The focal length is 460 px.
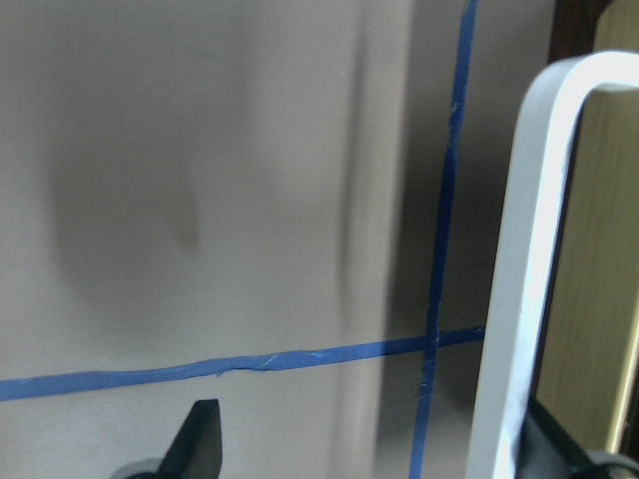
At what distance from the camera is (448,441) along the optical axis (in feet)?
1.073

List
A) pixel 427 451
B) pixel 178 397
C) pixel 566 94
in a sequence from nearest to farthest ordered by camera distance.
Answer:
pixel 566 94
pixel 178 397
pixel 427 451

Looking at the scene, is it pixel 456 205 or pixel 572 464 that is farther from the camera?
pixel 456 205

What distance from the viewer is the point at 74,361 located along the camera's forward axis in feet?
0.713

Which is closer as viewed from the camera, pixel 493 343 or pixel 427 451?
pixel 493 343

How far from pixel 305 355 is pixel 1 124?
7.22 inches

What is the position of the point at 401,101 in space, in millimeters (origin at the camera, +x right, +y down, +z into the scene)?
(44, -78, 257)

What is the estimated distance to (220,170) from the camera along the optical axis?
226 mm

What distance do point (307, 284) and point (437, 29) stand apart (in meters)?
0.159

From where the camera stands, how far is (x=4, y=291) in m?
0.200

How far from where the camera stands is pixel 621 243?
0.163 metres

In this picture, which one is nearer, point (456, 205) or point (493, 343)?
point (493, 343)

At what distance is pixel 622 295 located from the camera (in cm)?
16.3

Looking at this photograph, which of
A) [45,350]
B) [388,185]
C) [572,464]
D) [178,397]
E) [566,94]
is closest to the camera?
[572,464]

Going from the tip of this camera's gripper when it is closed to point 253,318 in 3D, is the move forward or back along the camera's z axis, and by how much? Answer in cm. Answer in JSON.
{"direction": "forward", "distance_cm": 8.9}

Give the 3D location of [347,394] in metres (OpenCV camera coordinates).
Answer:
(0.016, 0.094, 0.284)

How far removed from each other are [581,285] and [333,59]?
156 mm

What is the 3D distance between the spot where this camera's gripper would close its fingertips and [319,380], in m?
0.117

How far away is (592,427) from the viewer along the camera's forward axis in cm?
17.4

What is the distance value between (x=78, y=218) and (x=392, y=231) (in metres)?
0.164

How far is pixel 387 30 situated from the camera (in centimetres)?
24.5

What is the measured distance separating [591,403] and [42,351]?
0.233m

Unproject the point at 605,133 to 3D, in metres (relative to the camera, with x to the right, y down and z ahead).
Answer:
(0.103, -0.039, 0.168)

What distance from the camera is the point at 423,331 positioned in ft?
0.977

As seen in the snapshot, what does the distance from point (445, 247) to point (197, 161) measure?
160 millimetres

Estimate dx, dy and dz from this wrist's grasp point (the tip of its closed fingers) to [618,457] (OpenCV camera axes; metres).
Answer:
(0.094, 0.020, 0.005)

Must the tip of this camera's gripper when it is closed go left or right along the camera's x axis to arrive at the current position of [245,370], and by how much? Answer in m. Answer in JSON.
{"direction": "left", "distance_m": 0.055}
